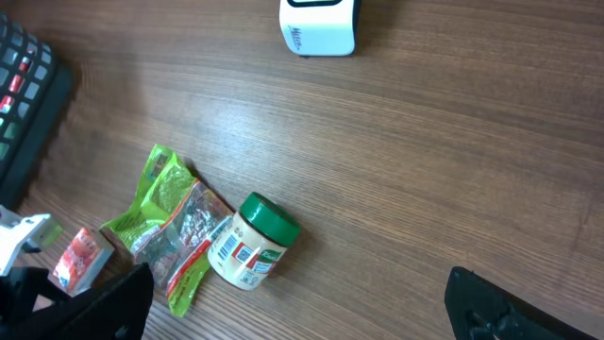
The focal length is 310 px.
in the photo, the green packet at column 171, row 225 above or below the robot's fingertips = above
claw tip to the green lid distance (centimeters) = 20
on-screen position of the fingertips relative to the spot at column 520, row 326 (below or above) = above
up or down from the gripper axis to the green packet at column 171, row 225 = down
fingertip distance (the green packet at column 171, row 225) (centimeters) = 33
